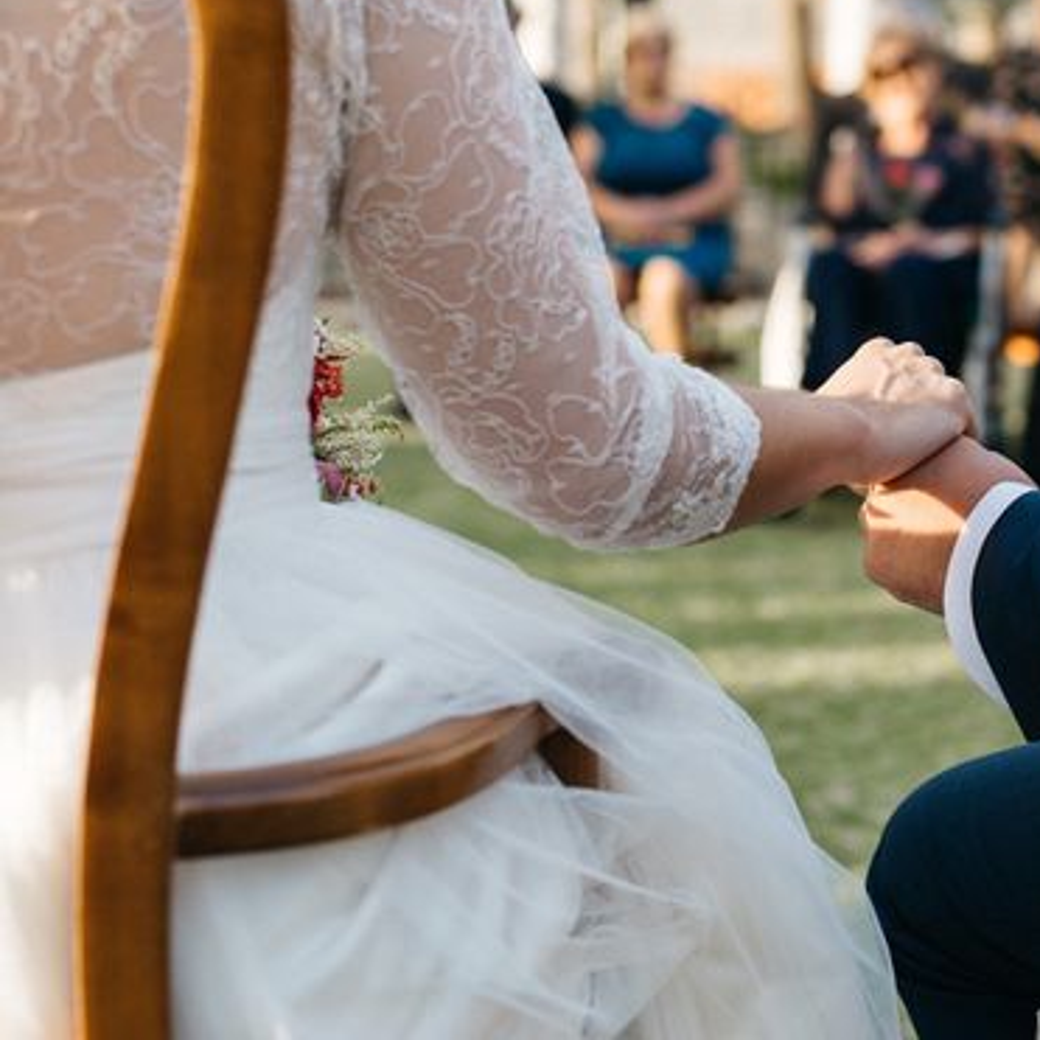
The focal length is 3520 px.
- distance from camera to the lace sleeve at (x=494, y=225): 5.2 feet
